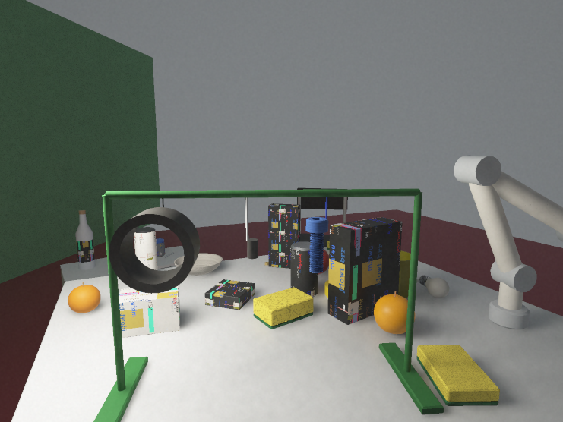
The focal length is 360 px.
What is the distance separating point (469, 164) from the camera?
639mm

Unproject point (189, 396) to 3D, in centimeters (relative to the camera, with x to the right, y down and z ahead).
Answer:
(-13.1, 26.5, 51.8)

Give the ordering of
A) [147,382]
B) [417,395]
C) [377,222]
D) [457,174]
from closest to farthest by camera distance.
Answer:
[417,395] → [147,382] → [457,174] → [377,222]

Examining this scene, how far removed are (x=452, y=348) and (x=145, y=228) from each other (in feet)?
2.501

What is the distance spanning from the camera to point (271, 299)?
74.5cm

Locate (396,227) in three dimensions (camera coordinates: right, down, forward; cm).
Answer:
(24.6, 3.5, 76.1)

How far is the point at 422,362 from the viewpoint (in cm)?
58.1

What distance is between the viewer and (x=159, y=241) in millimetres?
2051

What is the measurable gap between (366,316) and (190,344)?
355 millimetres

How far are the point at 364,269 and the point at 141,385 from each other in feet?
1.442

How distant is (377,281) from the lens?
75.1 cm

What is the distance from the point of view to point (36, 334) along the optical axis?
2.332m

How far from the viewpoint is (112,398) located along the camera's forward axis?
49.7cm

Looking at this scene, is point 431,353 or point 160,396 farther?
point 431,353

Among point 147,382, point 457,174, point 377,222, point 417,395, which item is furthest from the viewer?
point 377,222

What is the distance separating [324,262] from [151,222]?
61.6 cm

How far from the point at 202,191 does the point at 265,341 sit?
332 millimetres

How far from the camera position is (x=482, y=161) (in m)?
0.622

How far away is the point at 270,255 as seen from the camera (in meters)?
1.057

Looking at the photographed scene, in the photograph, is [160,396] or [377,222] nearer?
[160,396]

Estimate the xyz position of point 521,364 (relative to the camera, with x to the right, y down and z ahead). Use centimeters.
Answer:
(39.5, 25.3, 58.9)

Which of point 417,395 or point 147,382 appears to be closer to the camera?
point 417,395

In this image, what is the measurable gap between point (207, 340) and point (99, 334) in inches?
8.17
